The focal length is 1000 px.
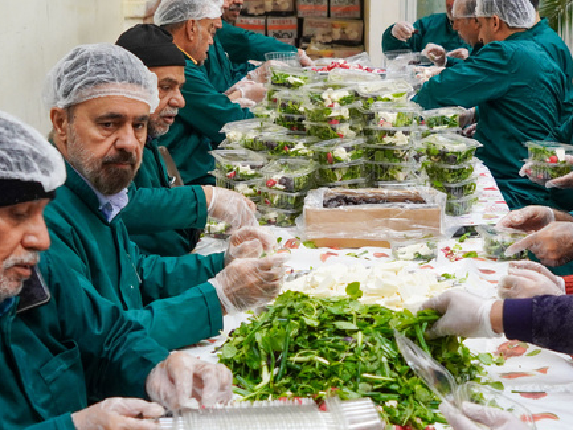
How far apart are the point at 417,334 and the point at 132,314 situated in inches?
31.5

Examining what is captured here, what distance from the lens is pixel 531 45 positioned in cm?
589

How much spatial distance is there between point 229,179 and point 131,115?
53.6 inches

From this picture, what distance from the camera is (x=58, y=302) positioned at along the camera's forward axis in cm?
237

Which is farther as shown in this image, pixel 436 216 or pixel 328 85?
pixel 328 85

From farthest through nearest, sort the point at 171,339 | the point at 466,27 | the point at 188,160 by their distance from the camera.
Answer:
the point at 466,27
the point at 188,160
the point at 171,339

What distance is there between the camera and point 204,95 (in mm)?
5307

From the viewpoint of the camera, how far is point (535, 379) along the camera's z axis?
2616 mm

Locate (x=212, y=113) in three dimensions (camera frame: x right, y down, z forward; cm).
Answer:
(-39, -54, 535)

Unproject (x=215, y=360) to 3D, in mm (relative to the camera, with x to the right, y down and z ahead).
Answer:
(-199, 407, 2795)

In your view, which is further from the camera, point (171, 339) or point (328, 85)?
point (328, 85)

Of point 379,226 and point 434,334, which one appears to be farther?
point 379,226

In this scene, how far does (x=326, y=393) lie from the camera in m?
2.35

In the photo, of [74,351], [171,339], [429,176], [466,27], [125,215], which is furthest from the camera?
[466,27]

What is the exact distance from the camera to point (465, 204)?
4414mm

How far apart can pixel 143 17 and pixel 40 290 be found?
6.97 metres

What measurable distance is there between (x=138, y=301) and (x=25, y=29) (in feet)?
9.72

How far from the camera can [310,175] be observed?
4417mm

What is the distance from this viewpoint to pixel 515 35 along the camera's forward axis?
6196 millimetres

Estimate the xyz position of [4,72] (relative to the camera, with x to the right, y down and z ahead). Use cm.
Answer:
(-142, -72, 520)

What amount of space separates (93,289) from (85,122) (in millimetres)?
651

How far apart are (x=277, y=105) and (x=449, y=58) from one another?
120 inches

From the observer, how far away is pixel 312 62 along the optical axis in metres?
7.29
